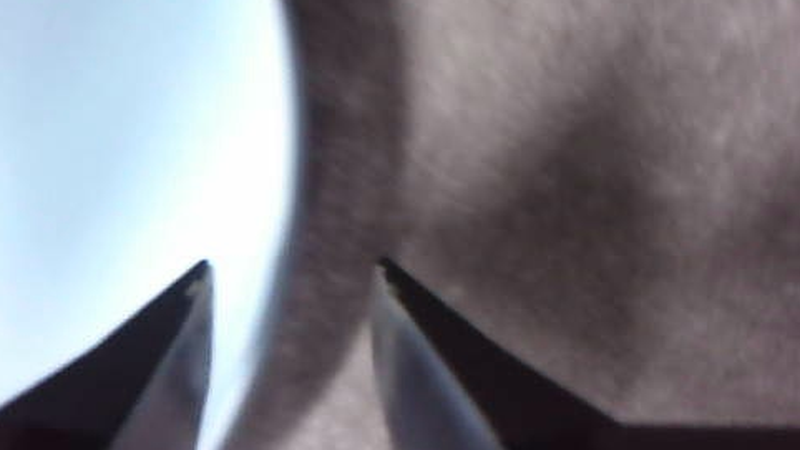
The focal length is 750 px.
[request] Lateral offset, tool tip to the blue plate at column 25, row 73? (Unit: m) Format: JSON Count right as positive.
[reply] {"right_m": -0.067}
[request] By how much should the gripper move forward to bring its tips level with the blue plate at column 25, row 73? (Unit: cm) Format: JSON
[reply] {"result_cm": 6.5}
